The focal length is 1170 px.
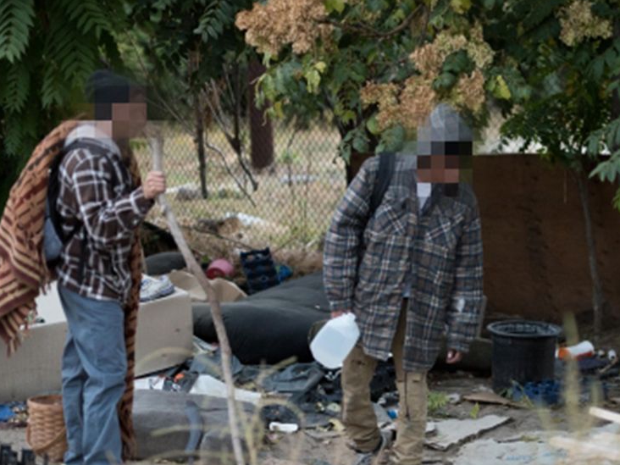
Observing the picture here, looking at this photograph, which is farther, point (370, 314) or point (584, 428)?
point (370, 314)

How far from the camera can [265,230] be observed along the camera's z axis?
12.8 metres

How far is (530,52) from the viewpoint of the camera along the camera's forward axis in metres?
7.33

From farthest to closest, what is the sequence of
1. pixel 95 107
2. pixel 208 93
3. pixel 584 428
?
1. pixel 208 93
2. pixel 95 107
3. pixel 584 428

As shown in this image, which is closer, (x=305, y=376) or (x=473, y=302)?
(x=473, y=302)

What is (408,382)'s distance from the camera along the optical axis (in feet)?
18.7

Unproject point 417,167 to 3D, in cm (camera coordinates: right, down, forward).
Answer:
(50, -31, 550)

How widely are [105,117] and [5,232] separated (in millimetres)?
721

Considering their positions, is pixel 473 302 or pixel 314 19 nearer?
pixel 473 302

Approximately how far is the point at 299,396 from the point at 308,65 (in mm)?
2046

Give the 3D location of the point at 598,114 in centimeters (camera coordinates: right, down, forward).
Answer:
(205, -84, 832)

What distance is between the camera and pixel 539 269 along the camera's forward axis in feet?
32.3

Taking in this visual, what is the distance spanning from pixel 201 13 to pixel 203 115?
136 inches

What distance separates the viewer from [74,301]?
5.23 metres

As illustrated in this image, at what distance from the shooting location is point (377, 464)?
19.3 ft

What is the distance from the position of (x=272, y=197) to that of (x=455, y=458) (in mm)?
7553

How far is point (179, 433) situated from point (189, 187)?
30.4ft

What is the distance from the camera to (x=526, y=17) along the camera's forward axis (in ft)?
23.9

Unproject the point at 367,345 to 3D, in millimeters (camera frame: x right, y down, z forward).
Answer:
(275, 545, 5620)

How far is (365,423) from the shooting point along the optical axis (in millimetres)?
6032

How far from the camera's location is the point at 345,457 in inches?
245

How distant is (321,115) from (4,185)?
3.13 m

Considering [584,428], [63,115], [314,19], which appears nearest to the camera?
[584,428]
